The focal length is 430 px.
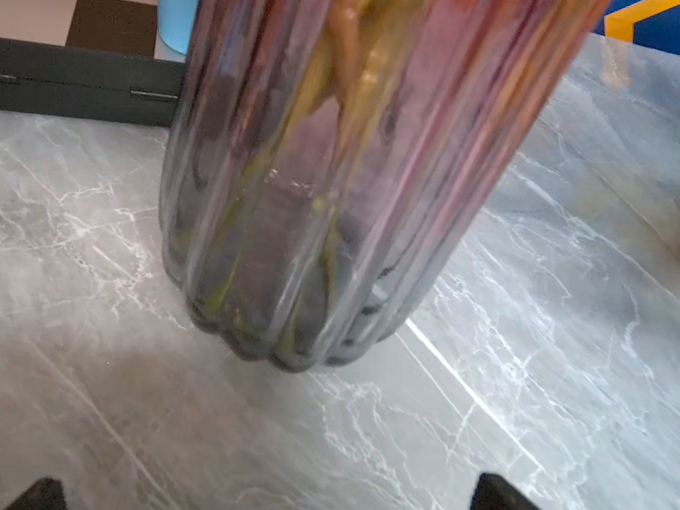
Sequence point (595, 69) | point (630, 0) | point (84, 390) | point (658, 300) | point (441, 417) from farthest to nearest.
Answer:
point (630, 0)
point (595, 69)
point (658, 300)
point (441, 417)
point (84, 390)

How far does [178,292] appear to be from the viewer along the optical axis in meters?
0.17

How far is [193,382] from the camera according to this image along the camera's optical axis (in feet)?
0.49

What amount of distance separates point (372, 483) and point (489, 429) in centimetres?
5.6

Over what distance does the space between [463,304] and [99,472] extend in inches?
6.43

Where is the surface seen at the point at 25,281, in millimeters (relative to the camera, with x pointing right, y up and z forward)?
(-120, -10, 146)

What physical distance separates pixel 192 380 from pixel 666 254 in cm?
27.1

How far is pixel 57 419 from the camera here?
0.425 feet

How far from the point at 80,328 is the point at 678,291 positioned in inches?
11.75

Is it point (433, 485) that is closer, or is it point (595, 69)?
point (433, 485)

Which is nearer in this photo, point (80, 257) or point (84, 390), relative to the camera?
point (84, 390)

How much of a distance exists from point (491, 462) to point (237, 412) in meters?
0.10

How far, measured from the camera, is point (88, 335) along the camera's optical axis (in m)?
0.14

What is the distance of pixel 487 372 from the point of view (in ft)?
0.64

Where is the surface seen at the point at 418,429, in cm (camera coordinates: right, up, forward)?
(2.9, -6.4, 17.3)

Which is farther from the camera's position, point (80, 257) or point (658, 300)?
point (658, 300)

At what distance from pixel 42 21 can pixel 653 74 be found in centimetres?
43.5

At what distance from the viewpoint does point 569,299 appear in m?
0.23

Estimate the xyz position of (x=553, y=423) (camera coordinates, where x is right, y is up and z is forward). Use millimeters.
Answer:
(87, -66, 195)

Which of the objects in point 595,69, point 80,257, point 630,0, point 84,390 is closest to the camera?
point 84,390

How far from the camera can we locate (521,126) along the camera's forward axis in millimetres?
101

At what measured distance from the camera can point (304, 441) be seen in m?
0.15

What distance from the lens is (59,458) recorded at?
12.5 cm
